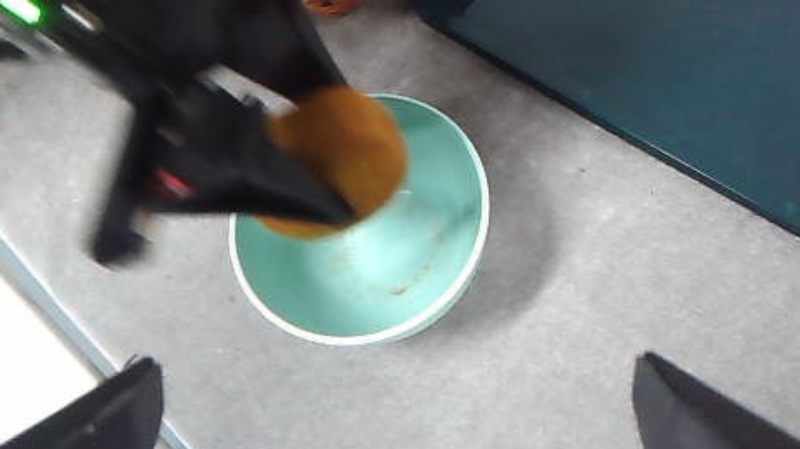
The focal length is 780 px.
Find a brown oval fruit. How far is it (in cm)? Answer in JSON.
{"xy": [343, 134], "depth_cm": 28.3}
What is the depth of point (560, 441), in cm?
34.0
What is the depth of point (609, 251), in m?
0.368
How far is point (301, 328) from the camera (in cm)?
34.5
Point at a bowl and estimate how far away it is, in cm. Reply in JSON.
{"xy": [378, 281], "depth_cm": 38.9}
